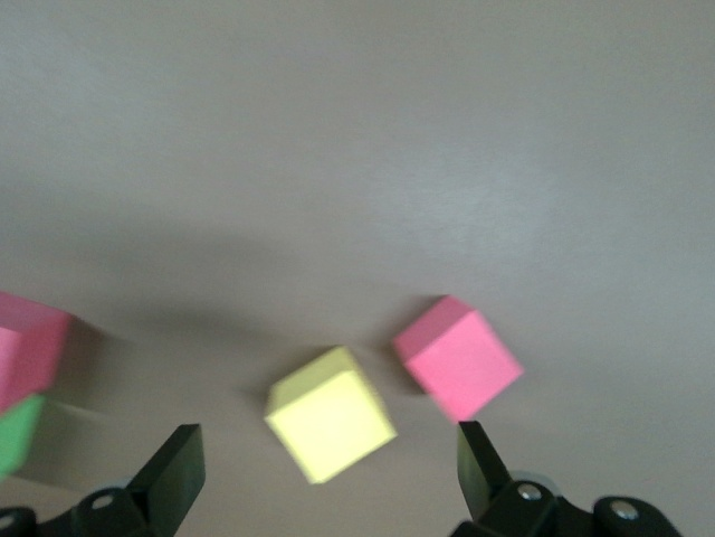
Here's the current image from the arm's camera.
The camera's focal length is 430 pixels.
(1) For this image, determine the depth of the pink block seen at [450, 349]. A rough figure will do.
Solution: From the lens, the pink block seen at [450, 349] is about 298 millimeters away.
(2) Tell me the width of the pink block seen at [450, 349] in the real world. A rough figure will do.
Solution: The real-world width of the pink block seen at [450, 349] is close to 79 millimeters.
